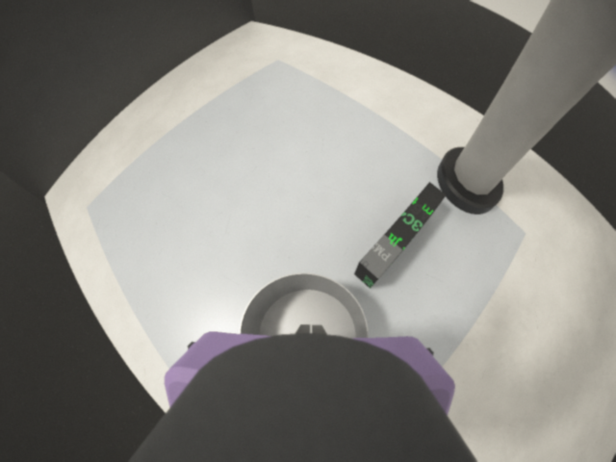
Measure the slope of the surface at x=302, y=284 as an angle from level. About 85°.
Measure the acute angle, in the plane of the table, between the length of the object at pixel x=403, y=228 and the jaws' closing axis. About 47°.
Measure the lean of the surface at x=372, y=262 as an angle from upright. About 90°.
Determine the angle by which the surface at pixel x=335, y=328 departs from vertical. About 90°.
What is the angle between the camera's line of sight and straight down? About 23°.
